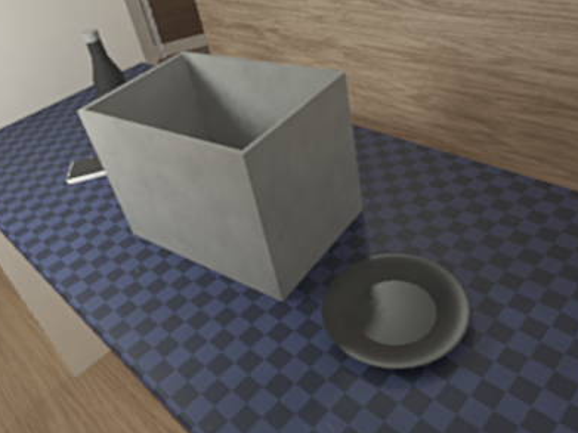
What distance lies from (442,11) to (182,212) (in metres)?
0.650

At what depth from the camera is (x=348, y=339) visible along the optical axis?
59.2cm

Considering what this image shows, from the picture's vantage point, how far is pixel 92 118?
0.686m

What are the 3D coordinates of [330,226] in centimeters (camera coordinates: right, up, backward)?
(5.6, -1.4, -71.6)

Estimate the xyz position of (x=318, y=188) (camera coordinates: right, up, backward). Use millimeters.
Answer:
(37, 36, -666)

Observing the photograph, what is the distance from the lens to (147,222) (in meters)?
0.776

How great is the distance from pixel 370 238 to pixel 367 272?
0.076 meters

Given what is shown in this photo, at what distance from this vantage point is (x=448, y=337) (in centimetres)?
56.9

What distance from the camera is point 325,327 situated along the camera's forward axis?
606 millimetres

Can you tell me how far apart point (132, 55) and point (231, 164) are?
103.1 centimetres

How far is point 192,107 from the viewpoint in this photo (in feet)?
2.792

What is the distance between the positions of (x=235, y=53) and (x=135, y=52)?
0.290 m

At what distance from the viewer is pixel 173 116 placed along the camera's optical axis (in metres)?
0.824

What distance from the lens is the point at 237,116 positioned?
2.677 ft

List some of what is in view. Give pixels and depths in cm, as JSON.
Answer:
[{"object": "plate", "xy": [395, 311], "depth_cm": 62.0}]
